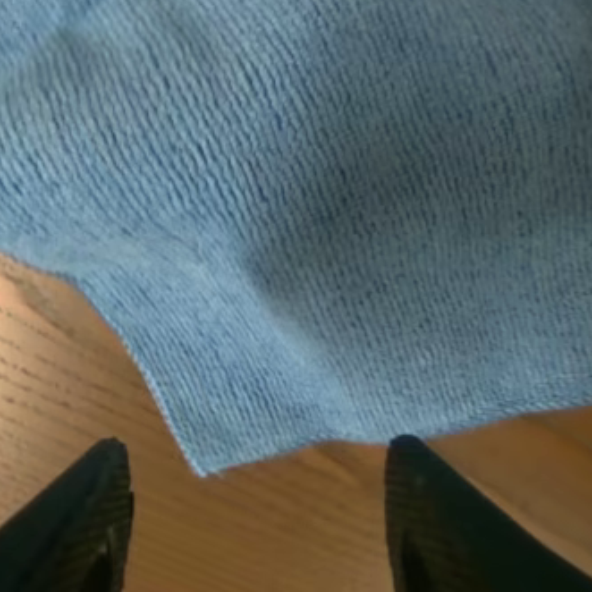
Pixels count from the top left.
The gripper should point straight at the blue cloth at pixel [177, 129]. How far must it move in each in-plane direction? Pointing the fingers straight at the blue cloth calls for a shift of 0.015 metres to the left and 0.047 metres up.
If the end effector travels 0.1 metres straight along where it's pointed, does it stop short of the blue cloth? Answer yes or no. no
